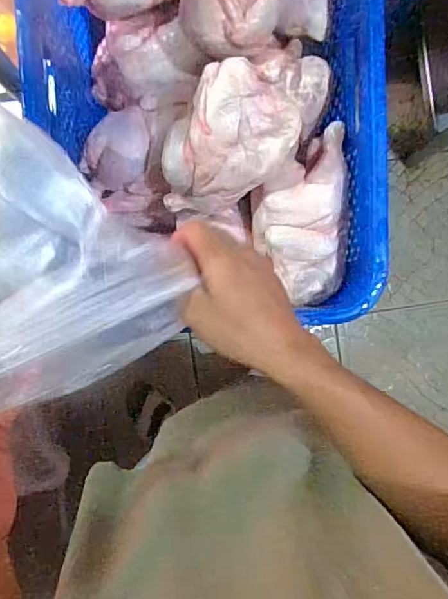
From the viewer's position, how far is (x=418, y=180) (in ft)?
4.676

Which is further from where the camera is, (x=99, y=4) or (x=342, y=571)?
(x=99, y=4)

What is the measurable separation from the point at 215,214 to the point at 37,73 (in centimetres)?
24.9

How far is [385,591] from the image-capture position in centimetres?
24.8

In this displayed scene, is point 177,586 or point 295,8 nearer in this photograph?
point 177,586

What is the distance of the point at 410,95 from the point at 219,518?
51.37 inches

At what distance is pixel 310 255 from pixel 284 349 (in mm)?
233

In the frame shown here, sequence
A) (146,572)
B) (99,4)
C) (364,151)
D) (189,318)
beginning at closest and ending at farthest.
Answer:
(146,572)
(189,318)
(364,151)
(99,4)

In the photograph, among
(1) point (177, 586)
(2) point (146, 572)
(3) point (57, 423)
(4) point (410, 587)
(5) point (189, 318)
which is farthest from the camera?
(3) point (57, 423)

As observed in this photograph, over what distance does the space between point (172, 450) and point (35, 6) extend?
1.619 ft

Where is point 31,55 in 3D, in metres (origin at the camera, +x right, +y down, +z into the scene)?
(-0.204, -0.257, 0.529)

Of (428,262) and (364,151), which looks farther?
(428,262)

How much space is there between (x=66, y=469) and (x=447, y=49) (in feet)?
3.956

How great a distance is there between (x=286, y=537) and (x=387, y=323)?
1.195 m

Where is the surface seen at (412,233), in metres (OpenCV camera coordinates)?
(0.511, -0.179, 1.435)

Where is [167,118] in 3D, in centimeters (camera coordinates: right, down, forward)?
(-7.2, -22.4, 63.2)

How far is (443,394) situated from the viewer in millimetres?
1370

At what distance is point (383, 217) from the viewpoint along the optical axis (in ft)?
1.730

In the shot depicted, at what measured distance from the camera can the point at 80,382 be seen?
361 millimetres

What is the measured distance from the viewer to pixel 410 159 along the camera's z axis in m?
1.416

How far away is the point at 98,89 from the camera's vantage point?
0.753 meters

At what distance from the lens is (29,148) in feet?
1.079

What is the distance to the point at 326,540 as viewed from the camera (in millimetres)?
302
